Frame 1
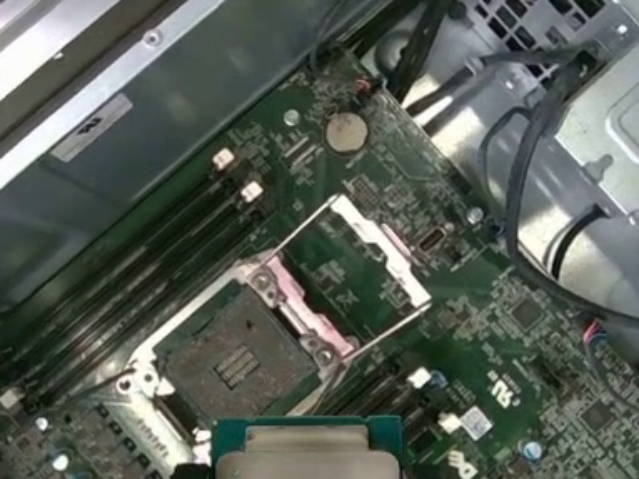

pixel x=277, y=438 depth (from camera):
16 centimetres
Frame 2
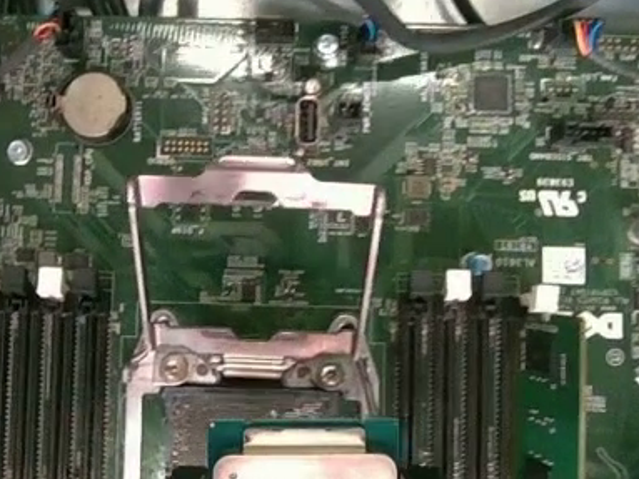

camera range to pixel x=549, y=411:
18 centimetres
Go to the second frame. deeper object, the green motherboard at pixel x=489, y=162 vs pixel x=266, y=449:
the green motherboard at pixel x=489, y=162
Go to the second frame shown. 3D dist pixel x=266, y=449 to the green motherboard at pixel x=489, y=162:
11 centimetres
